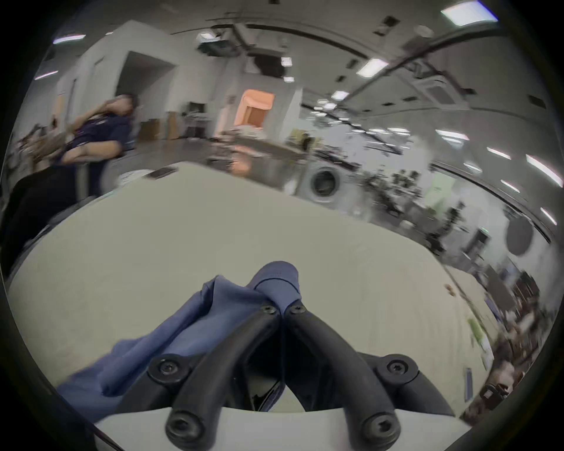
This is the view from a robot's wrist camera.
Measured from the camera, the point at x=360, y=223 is 0.942 meters away.
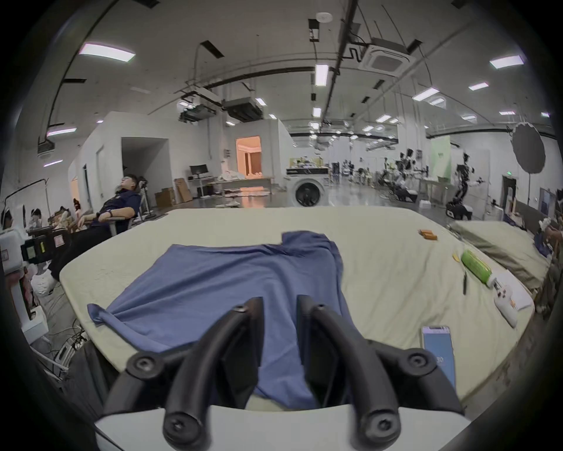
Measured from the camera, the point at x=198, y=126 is 5.755 meters away.
